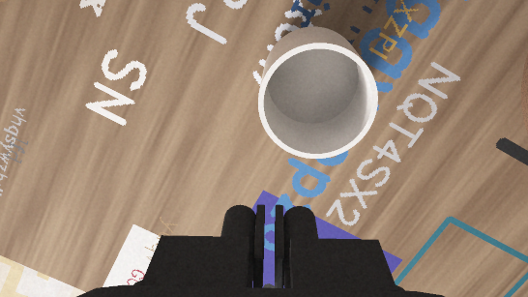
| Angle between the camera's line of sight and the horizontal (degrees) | 68 |
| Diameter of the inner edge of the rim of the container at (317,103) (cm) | 5 |
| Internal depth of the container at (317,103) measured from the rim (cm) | 4 |
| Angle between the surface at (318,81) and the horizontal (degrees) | 0 |
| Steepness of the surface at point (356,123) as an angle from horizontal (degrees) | 90 |
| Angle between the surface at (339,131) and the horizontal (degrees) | 90 |
